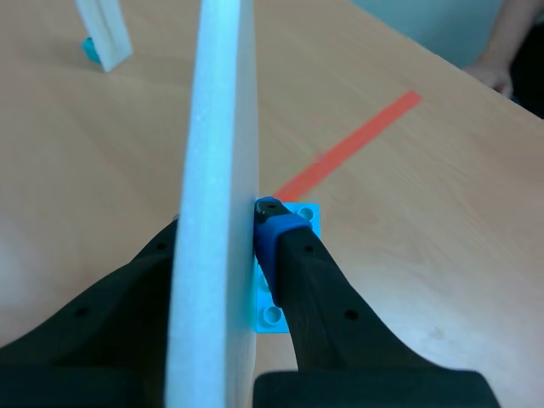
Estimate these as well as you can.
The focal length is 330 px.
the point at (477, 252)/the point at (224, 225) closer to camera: the point at (224, 225)
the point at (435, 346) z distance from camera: 26.9 centimeters
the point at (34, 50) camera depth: 39.4 centimeters
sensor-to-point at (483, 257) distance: 31.6 centimeters
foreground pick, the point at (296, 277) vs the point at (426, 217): the point at (296, 277)
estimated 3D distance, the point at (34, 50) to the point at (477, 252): 54.3 centimeters
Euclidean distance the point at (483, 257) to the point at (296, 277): 30.0 centimeters
